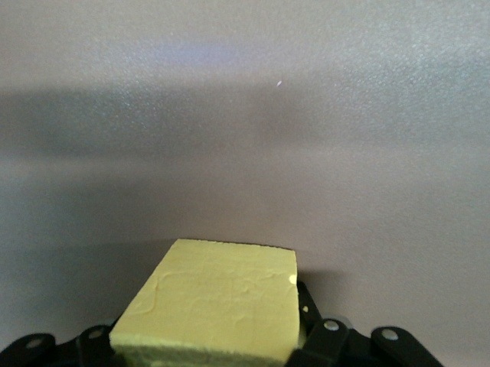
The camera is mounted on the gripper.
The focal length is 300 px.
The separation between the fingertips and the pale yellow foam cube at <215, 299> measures 6 centimetres.
